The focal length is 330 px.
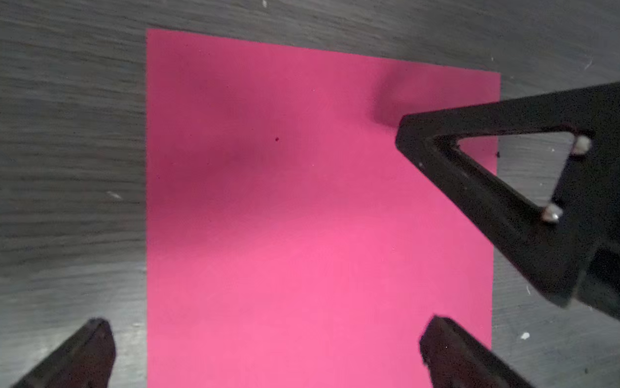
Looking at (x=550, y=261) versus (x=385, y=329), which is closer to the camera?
(x=550, y=261)

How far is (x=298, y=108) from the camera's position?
0.153m

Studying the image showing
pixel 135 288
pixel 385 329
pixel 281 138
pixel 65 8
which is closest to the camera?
pixel 65 8

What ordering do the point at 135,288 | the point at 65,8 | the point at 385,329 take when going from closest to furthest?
the point at 65,8 → the point at 135,288 → the point at 385,329

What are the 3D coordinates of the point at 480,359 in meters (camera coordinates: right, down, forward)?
(0.038, 0.035, 0.087)

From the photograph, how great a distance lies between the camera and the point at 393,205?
0.190m

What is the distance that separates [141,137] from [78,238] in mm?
41

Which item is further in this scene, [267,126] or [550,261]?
[267,126]

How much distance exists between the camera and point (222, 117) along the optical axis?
0.442ft

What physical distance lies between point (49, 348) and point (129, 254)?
0.040 meters

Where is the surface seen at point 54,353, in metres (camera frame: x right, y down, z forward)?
(-0.060, 0.035, 0.074)

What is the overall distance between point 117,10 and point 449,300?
0.226m

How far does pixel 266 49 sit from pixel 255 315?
0.113 meters

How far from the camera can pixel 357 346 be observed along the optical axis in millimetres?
189

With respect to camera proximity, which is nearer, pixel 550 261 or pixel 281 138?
pixel 550 261

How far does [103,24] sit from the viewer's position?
10.6 cm

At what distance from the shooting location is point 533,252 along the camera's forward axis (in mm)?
113

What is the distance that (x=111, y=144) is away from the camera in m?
0.114

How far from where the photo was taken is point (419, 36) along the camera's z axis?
0.185m

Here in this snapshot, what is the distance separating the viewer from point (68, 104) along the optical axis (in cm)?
10.5

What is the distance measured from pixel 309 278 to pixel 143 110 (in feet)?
0.344

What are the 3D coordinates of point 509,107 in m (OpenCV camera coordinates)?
(0.068, -0.029, 0.123)
